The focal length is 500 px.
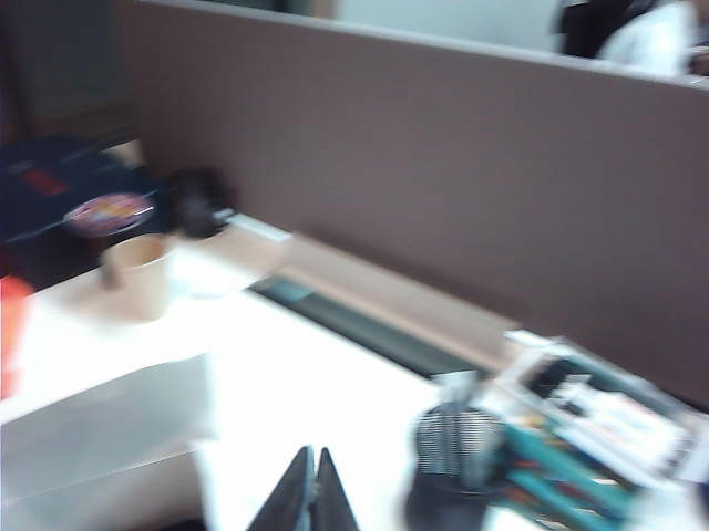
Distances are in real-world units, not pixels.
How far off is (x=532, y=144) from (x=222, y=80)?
473 millimetres

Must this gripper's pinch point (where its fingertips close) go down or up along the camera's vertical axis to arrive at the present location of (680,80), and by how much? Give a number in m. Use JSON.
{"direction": "up", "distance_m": 0.199}

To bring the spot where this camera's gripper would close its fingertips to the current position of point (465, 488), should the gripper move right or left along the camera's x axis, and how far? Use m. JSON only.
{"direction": "right", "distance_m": 0.089}

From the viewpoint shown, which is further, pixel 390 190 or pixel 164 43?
pixel 164 43

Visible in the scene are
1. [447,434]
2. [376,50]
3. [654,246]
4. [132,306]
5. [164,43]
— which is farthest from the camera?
[164,43]

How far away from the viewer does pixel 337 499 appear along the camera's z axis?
8.1 centimetres

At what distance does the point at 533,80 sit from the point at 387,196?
0.779 ft

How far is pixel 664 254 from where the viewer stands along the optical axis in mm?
511

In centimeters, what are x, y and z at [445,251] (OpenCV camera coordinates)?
(11.2, -1.6, 66.2)

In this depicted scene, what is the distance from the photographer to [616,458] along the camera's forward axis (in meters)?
0.45

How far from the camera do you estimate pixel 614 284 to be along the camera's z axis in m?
0.56

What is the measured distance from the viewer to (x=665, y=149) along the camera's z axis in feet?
1.54

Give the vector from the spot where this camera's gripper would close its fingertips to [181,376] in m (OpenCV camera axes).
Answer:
(-0.092, 0.026, 0.188)

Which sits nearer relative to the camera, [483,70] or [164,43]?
[483,70]

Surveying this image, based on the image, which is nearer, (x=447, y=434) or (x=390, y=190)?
(x=447, y=434)

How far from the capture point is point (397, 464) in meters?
0.50

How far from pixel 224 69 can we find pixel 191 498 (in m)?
0.60

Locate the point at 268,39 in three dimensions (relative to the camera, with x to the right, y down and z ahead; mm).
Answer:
(-123, -300, 675)

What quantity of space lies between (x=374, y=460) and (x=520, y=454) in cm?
14.0

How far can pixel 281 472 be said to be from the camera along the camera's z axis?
1.617 feet

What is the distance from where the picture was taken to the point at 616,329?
1.891ft

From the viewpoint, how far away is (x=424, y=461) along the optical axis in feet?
1.32

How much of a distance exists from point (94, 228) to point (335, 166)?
0.32 metres

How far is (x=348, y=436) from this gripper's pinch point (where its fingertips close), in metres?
0.46

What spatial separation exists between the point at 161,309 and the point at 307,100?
342mm

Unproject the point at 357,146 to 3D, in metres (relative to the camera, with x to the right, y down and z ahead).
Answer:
(-0.005, -0.156, 0.668)

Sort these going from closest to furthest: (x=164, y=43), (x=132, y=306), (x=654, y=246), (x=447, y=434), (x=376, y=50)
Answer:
(x=447, y=434)
(x=654, y=246)
(x=376, y=50)
(x=132, y=306)
(x=164, y=43)
